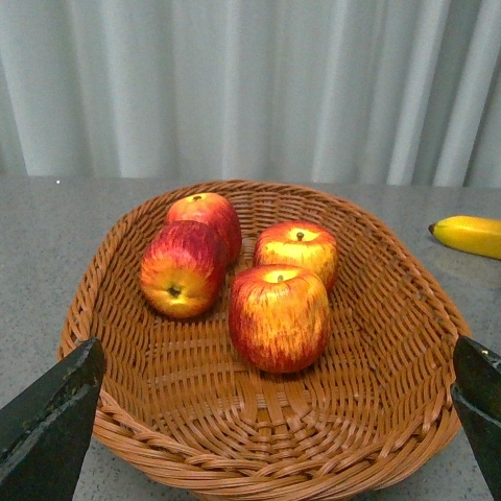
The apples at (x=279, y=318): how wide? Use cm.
6.5 cm
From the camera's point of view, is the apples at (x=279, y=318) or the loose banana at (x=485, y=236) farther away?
the loose banana
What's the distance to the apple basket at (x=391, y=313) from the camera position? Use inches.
11.7 in
